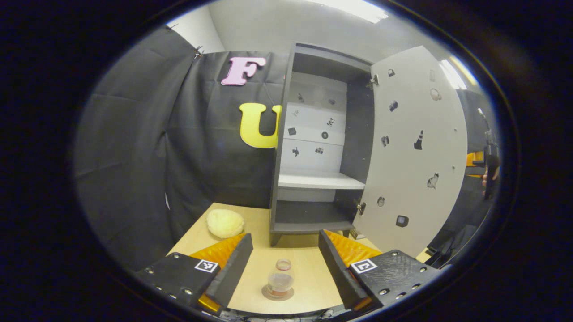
<question>For this photo, is the point at <348, 247> or the point at <301, 228> closer to the camera?</question>
<answer>the point at <348, 247></answer>
<question>whats closer to the camera the point at <285, 252> or the point at <338, 198></question>
<answer>the point at <285, 252></answer>
<question>depth of the point at <241, 182>
A rough figure will do.</question>
<answer>85 cm</answer>
<question>How much distance lies between the point at <338, 198> and the point at <285, 252>, point to point? A rough figure will do.</question>
<answer>43 cm</answer>
<question>I want the one farther from the camera, the point at <355, 156> or the point at <170, 152>.</question>
<answer>the point at <170, 152></answer>
<question>How much distance lies between the point at <241, 182> and the point at <355, 156>, point to point? A rough figure will do.</question>
<answer>67 cm</answer>
